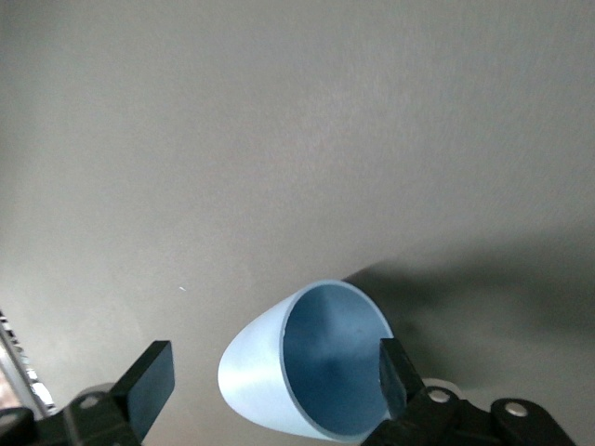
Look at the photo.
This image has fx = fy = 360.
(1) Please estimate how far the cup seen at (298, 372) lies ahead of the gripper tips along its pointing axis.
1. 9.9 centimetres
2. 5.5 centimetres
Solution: 2
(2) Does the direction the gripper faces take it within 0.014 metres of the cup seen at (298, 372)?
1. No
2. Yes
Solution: 1
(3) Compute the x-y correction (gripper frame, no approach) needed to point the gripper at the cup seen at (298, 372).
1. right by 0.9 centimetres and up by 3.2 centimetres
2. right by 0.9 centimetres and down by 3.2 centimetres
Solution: 2
